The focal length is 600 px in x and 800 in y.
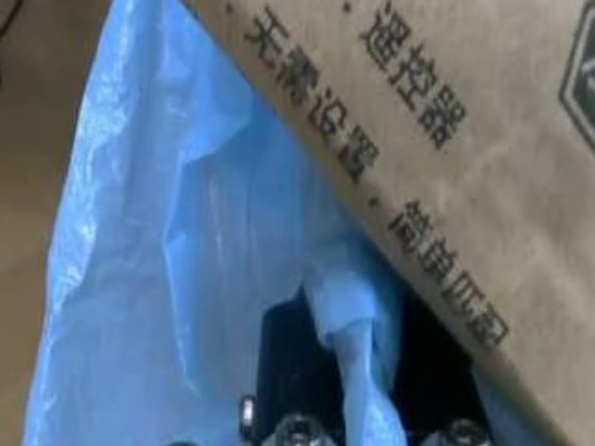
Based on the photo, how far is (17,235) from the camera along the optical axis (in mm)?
936

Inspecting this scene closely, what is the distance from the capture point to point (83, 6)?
1199mm

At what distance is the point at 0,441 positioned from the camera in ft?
2.596

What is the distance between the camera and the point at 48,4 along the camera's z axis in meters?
1.167

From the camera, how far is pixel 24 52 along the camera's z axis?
109.6 cm

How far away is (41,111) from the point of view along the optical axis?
3.457ft

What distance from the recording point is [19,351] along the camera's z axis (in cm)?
85.7

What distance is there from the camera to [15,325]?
2.861ft

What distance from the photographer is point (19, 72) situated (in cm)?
107.4
